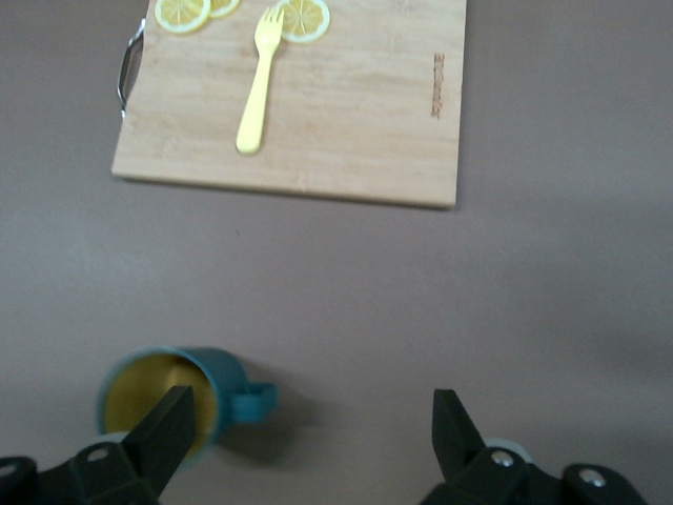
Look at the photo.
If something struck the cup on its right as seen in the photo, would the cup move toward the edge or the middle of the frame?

The edge.

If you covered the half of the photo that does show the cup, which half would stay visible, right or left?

Right.

